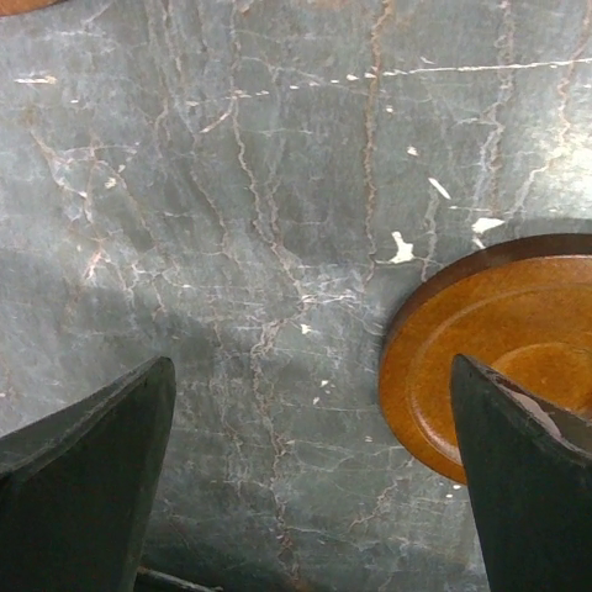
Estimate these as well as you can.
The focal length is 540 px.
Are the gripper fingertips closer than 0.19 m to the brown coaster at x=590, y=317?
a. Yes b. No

a

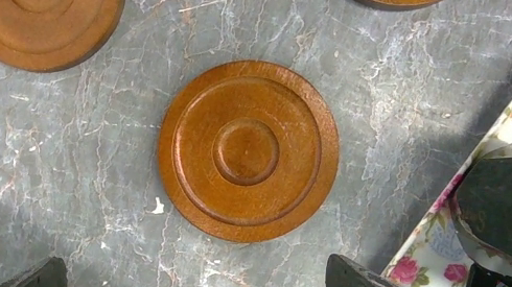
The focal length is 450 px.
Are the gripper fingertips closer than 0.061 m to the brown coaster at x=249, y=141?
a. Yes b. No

b

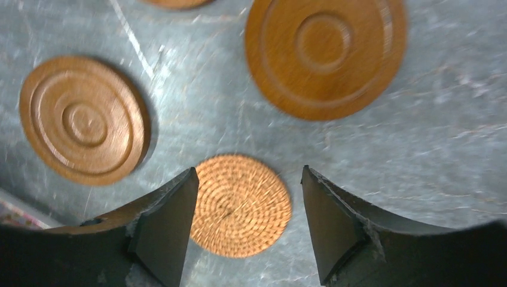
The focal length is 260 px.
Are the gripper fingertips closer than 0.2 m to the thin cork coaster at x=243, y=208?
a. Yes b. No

a

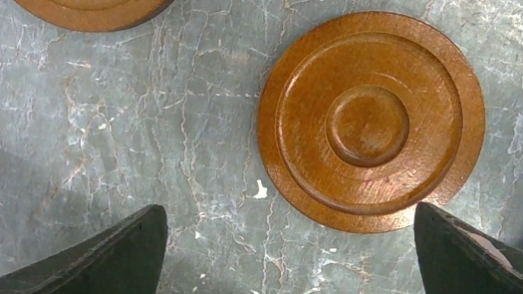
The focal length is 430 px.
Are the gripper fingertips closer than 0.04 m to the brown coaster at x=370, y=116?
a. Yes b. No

b

